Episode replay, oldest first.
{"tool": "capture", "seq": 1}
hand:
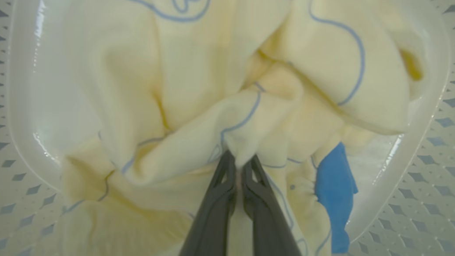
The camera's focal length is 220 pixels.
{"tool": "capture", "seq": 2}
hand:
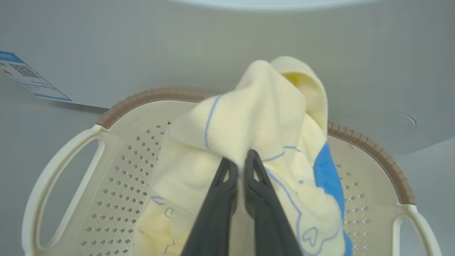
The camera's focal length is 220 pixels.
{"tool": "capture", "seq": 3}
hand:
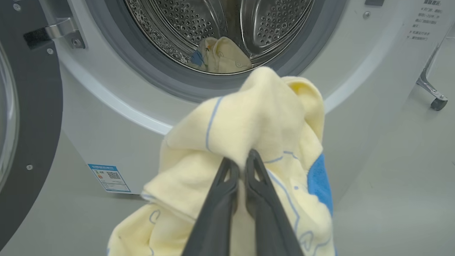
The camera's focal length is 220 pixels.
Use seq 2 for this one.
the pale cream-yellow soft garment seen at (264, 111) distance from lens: 4 in.
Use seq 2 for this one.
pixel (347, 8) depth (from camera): 5 in.
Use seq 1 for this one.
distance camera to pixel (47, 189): 5 in.
